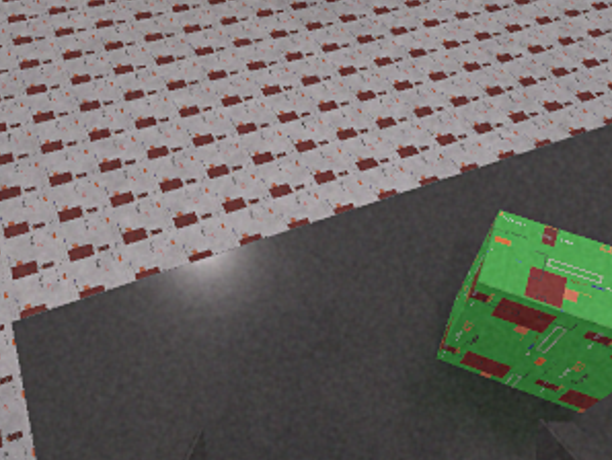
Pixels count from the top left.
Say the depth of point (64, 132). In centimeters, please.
180.5
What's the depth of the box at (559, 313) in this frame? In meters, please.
0.243
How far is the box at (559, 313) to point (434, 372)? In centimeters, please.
9.8
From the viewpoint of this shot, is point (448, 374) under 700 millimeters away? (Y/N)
Y
